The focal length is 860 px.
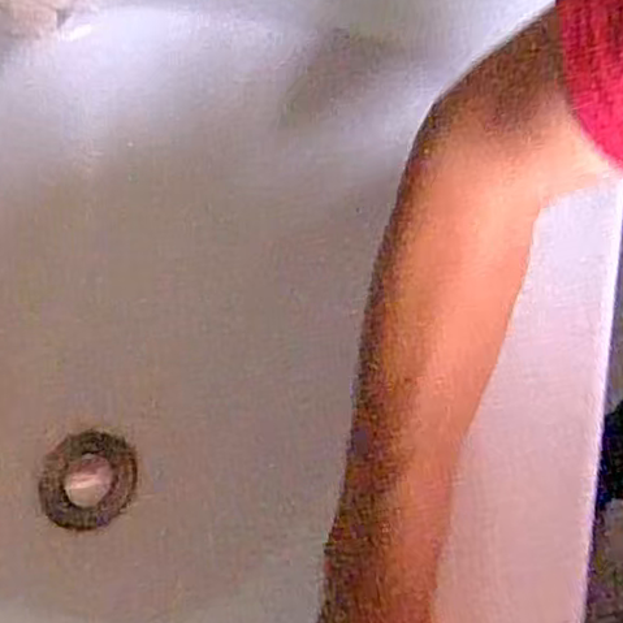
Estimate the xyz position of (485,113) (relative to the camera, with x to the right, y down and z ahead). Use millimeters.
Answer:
(66, -75, 324)

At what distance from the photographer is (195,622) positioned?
1.636 ft

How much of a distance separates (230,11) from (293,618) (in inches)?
14.02

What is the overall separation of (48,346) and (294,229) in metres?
0.17

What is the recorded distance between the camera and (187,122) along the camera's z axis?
52.8 cm

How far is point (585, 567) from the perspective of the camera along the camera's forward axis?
14.69 inches

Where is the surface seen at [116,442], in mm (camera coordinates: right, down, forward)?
(-122, 82, 540)

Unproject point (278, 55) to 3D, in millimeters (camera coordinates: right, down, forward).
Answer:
(-20, -155, 515)

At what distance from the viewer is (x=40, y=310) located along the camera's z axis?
531 mm

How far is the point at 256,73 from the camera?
0.52 meters

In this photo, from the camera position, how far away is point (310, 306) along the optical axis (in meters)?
0.56

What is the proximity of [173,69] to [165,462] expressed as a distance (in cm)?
24.3

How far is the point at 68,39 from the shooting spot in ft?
1.64

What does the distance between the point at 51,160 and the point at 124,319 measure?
0.11m

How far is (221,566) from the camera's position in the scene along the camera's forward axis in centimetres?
51.8

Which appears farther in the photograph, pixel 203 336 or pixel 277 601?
pixel 203 336

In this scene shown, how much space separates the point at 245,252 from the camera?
551 millimetres

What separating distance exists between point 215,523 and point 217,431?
0.185ft

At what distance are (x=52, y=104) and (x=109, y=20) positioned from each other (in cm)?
6.2
